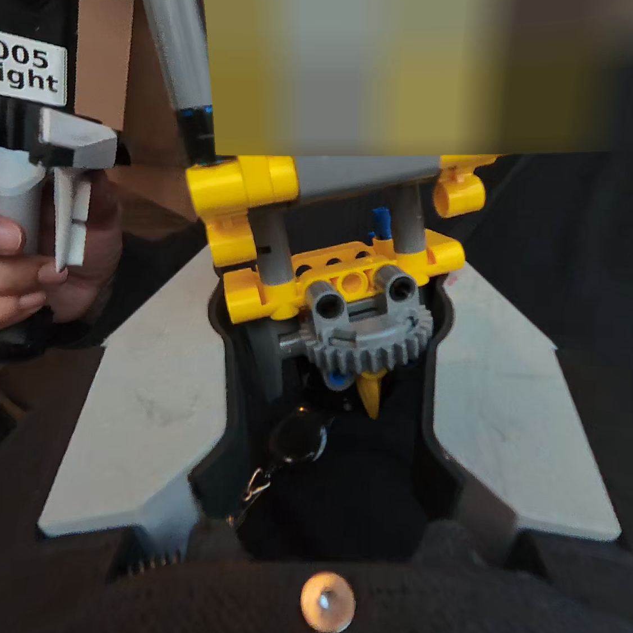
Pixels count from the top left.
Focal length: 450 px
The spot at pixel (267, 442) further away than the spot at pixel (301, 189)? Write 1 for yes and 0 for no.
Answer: 1
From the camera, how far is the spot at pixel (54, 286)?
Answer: 23.9 cm
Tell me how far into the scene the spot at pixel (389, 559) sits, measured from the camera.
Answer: 24.5 cm
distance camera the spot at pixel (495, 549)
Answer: 6.7 cm
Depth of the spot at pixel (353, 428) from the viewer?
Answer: 27.4 cm
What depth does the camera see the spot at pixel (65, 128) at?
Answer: 15.6 cm
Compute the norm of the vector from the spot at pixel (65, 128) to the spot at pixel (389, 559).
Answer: 24.7 cm
